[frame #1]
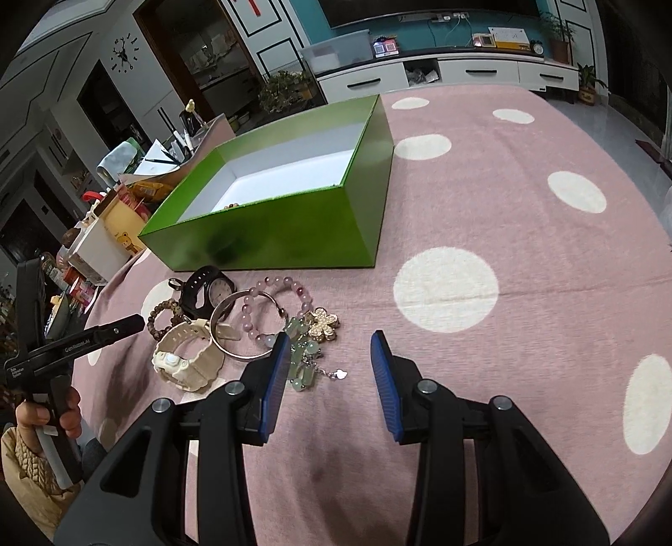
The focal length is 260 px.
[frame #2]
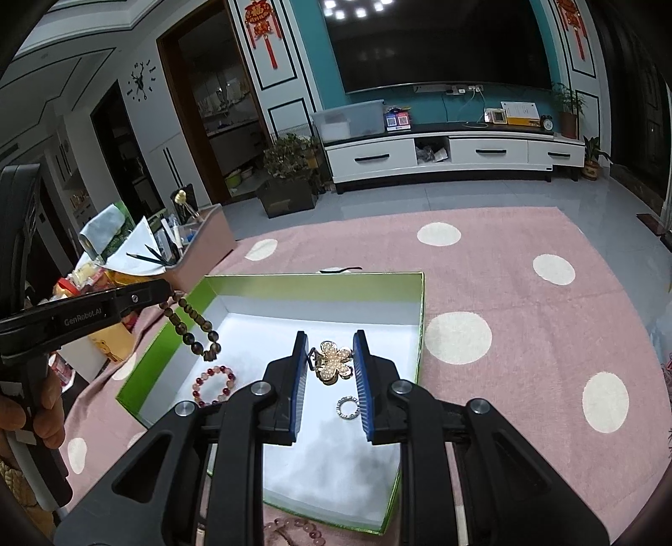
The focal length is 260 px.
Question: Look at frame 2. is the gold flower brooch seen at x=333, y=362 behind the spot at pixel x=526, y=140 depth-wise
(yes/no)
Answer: no

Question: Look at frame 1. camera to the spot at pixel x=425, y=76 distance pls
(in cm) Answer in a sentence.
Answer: That's 130.8 centimeters.

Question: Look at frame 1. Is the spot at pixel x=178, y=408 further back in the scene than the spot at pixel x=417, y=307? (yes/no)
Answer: no

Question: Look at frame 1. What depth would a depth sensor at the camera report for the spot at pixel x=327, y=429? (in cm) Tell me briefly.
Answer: 13.0 centimeters or so.

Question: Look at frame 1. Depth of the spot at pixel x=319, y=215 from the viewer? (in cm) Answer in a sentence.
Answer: It's 15.9 centimeters away.

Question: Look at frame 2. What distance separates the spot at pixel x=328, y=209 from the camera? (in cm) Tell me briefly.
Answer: Roughly 167.4 centimeters.

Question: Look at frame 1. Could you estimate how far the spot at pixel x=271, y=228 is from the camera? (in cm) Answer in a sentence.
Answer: The camera is 18.0 centimeters from the spot at pixel x=271, y=228.

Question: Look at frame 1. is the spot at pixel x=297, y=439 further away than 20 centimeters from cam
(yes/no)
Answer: no

